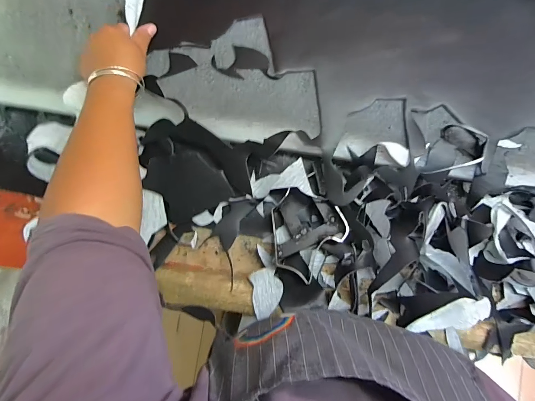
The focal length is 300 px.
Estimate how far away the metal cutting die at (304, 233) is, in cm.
43.4
